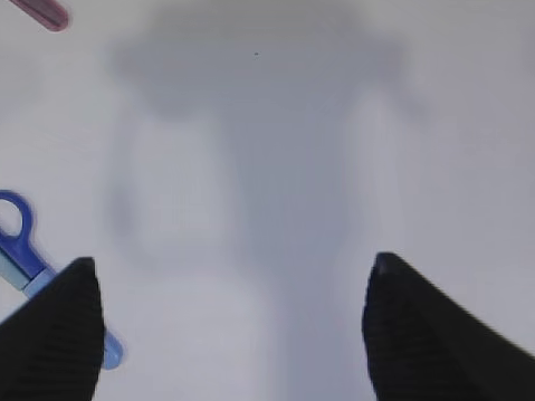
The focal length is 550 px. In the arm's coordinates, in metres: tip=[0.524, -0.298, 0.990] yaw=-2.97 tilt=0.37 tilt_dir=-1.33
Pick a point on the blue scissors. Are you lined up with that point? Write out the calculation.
Blue scissors: at (6, 244)
Spot straight below the gripper: (235, 179)
Error right in the picture ≈ -0.131 m
Error up in the picture ≈ -0.036 m
Picture right, in the arm's axes = (cos(yaw), sin(yaw)) = (cos(-2.97), sin(-2.97)) = (-0.985, -0.171)
Picture up, in the arm's axes = (-sin(yaw), cos(yaw)) = (0.171, -0.985)
Move = error right · picture right + error up · picture up = -0.131 · (-0.985, -0.171) + (-0.036) · (0.171, -0.985) = (0.123, 0.058) m
New position = tip + move = (0.524, -0.298) + (0.123, 0.058) = (0.647, -0.240) m
Length of the move = √(0.123² + 0.058²) = 0.136 m
Lined up (within 0.02 m)? 0.136 ≥ 0.02, so no
